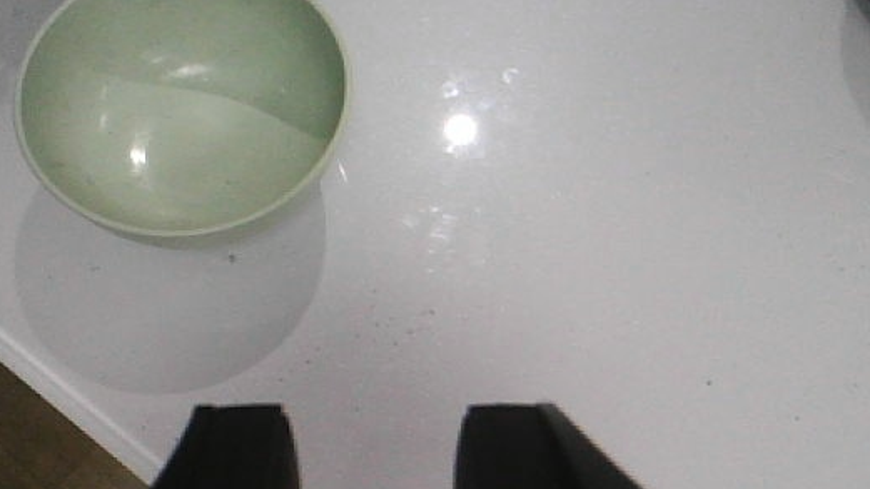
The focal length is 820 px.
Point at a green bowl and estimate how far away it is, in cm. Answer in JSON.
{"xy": [182, 89], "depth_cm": 38.2}
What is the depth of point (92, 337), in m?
0.349
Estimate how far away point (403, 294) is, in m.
0.359
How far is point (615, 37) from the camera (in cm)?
41.7
